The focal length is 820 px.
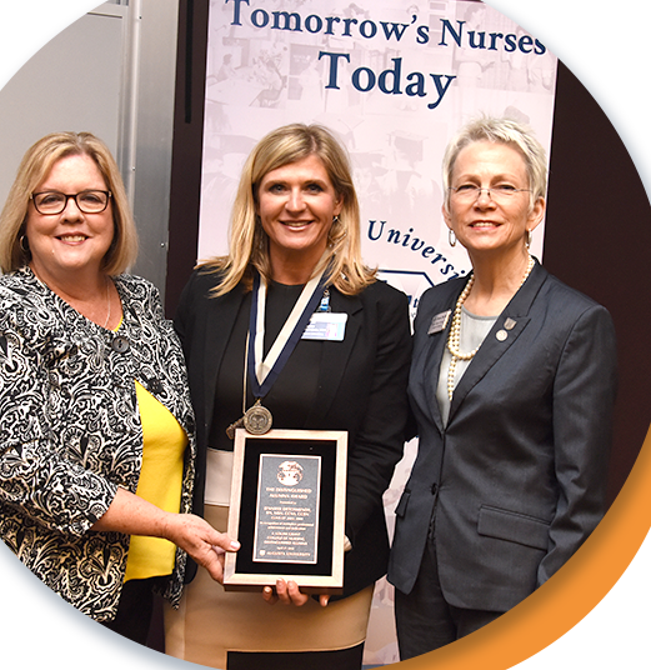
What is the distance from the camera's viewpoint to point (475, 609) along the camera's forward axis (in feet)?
6.86

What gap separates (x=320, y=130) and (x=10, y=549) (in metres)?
1.33

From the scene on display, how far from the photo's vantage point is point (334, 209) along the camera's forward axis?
2231 millimetres

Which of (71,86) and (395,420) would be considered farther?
(71,86)

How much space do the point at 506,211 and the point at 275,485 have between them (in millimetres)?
896

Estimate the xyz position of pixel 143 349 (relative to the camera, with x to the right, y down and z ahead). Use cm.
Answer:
(-47, 4, 210)

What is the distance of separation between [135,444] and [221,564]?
1.24 ft

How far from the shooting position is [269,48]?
2.94 m

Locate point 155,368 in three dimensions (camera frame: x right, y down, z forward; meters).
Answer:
(-0.44, 0.09, 2.10)

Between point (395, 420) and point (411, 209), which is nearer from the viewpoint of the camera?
point (395, 420)

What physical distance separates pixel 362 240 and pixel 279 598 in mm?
1455

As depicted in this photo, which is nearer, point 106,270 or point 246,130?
point 106,270

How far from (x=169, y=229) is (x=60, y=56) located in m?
0.71

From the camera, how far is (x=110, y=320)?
6.88 feet

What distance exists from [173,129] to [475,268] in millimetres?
1408

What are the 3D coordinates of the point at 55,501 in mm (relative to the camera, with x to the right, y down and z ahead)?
(-620, 383, 1861)

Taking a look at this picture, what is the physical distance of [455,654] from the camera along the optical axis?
7.45 feet

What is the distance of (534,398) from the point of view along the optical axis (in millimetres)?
1991

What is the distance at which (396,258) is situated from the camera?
3.11m

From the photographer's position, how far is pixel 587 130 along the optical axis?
11.6ft

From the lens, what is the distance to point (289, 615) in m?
2.23
